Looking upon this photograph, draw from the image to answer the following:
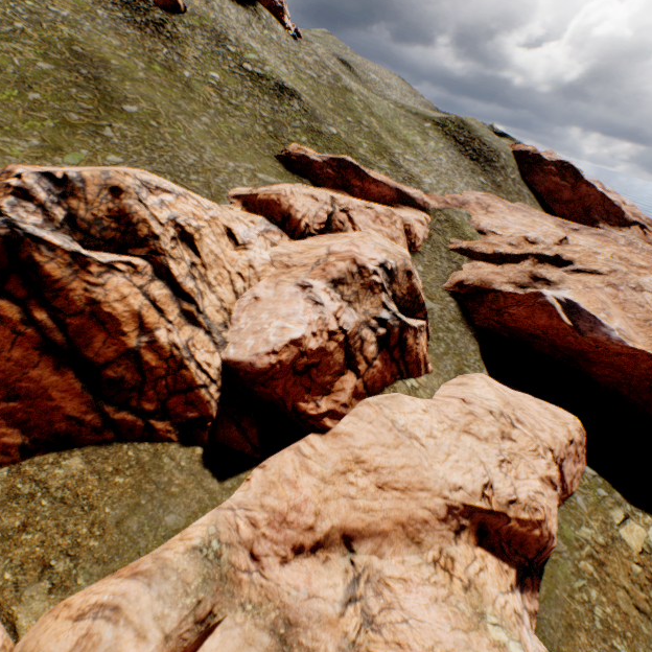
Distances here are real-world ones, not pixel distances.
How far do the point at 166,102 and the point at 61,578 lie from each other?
116 feet

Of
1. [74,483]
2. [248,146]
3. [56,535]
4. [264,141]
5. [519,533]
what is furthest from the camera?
[264,141]

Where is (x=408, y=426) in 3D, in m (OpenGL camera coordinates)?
(4.41, -5.42, -17.91)

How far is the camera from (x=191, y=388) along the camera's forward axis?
50.4 ft

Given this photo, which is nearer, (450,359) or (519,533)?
(519,533)

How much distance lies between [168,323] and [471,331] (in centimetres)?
2475

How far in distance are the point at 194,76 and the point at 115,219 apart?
1225 inches

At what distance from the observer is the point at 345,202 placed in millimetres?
30188

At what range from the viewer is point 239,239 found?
22796 millimetres

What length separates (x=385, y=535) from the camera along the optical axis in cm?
1492

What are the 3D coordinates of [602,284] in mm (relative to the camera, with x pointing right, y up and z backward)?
(26532, 3952, -31951)

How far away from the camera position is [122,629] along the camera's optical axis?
32.4ft

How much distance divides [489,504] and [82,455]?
60.5 ft

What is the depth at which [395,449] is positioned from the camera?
663 inches

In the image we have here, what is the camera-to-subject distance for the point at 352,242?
2273cm

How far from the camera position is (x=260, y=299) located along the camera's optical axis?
19723 mm

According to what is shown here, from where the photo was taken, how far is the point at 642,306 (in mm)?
31882

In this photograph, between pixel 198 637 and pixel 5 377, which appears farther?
pixel 5 377

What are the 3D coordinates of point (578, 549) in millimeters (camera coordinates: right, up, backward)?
(15167, -13412, -19910)

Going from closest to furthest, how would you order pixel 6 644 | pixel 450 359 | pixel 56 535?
pixel 6 644 → pixel 56 535 → pixel 450 359

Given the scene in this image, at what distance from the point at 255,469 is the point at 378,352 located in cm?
902

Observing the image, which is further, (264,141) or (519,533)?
(264,141)

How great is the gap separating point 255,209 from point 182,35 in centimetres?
2929
